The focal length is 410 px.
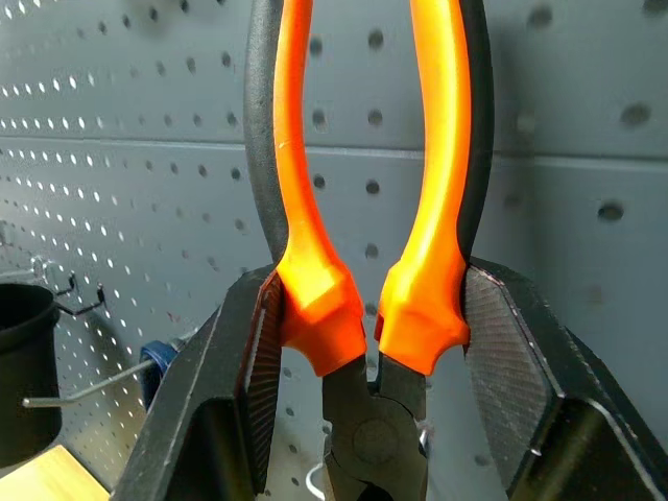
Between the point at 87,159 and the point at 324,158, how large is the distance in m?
0.18

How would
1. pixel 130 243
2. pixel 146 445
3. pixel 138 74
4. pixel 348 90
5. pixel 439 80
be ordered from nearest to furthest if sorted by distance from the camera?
pixel 146 445 → pixel 439 80 → pixel 348 90 → pixel 138 74 → pixel 130 243

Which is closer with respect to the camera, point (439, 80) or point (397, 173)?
point (439, 80)

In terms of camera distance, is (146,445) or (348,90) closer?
(146,445)

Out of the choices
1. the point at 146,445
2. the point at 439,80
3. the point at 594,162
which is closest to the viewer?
the point at 146,445

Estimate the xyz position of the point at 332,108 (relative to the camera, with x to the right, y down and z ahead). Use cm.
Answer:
(0.2, -5.1, 14.8)

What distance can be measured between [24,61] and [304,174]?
0.29 metres

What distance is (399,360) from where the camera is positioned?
8.5 centimetres

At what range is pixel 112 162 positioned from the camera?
244mm

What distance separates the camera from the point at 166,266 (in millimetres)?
242

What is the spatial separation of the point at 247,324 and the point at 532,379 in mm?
46

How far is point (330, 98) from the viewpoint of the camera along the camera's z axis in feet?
0.48

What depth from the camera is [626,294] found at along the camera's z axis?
0.12 meters

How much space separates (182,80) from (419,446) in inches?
7.12

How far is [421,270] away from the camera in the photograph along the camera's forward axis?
81 mm

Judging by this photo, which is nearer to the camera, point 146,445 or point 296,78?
point 146,445

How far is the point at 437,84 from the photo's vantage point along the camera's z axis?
78 mm

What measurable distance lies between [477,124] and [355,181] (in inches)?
3.01

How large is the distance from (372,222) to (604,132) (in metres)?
0.08

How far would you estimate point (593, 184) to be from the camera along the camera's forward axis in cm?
11.2

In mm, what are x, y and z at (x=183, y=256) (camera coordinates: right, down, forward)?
(-80, 4, 229)

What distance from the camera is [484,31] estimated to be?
7.8 centimetres

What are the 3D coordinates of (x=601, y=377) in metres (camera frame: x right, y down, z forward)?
(0.041, 0.019, 0.060)
